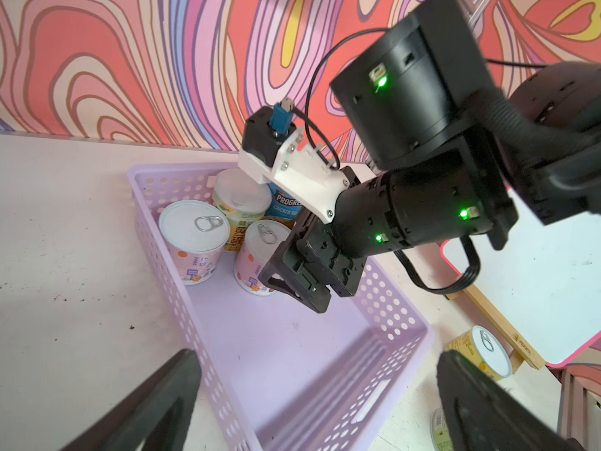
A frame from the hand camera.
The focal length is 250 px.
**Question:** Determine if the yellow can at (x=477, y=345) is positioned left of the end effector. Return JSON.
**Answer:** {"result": false}

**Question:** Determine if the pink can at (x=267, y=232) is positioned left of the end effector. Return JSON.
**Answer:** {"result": true}

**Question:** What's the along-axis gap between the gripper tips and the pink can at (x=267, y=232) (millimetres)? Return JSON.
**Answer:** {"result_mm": 231}

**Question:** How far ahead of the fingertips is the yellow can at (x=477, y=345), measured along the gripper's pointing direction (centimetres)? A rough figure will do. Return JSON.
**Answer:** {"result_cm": 21}

